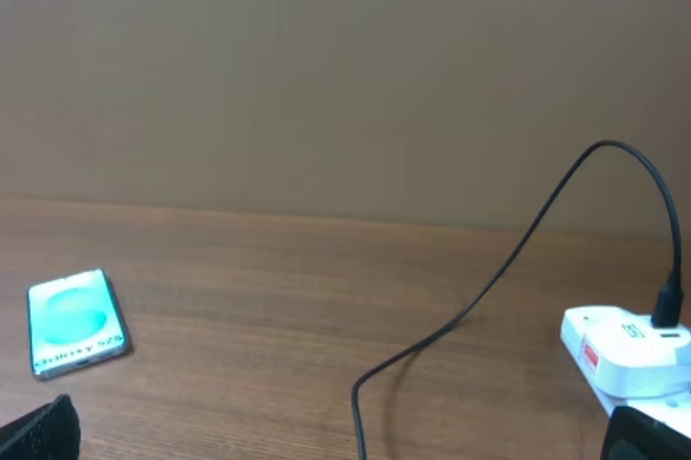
In the left-right direction, the phone is displaced from the claw by 20.8 cm left.
In the gripper's forward direction, the gap from the tips to the white plug located at (x=639, y=360) measures 18.6 cm.
The distance from the camera to the phone is 42.8 cm.
In the left-right direction, the white plug located at (x=639, y=360) is displaced from the claw by 17.3 cm right.
